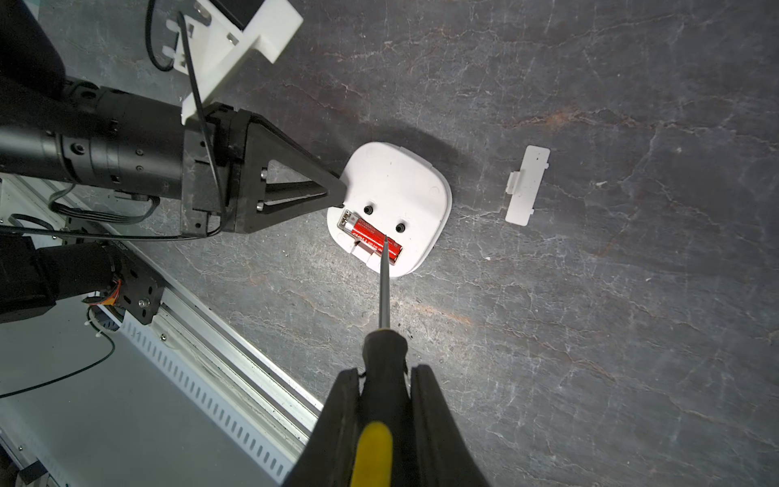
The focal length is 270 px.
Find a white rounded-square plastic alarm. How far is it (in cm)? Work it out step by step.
Location: (397, 185)
Edges: (361, 260), (416, 154)
Size in the image = √((416 - 361)² + (260 - 154)²) = 119 px
Physical size ≈ 9.4 cm
Distance from the camera = focal length × physical size / size in the image = 270 × 9.4 / 119 = 21.3 cm
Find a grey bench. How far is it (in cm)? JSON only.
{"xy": [590, 294], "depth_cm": 21.6}
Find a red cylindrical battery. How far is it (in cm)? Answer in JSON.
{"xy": [371, 235], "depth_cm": 23.1}
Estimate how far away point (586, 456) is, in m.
0.228
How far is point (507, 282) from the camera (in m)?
0.234
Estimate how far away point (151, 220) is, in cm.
35.7
